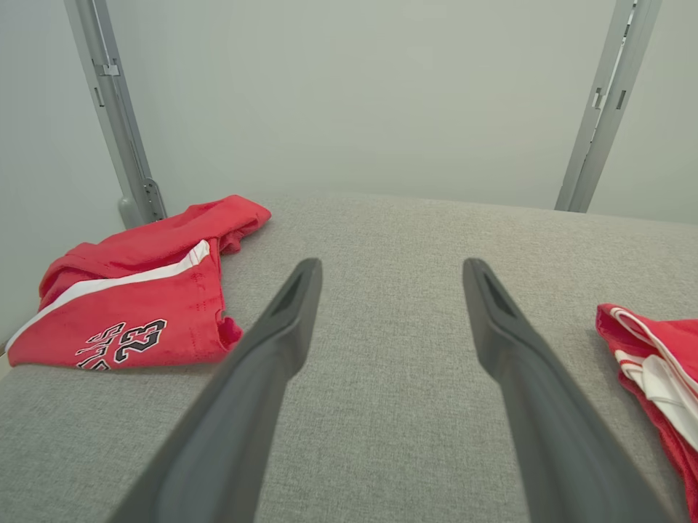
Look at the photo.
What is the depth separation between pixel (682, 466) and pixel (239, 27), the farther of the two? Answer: about 51.4cm
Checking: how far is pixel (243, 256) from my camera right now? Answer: about 36.8cm
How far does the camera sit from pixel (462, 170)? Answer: about 75.5cm
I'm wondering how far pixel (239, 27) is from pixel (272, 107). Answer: about 15.6cm
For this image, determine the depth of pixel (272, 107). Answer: about 75.8cm
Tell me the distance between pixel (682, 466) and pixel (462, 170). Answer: about 66.5cm
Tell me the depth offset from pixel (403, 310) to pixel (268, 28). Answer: about 38.7cm
